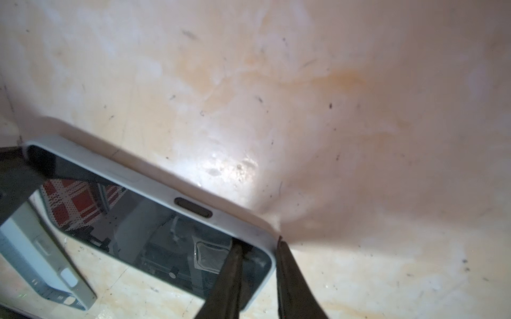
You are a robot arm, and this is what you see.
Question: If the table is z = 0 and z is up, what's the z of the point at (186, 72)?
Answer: 0.0 inches.

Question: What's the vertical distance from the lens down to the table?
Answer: 2.8 inches.

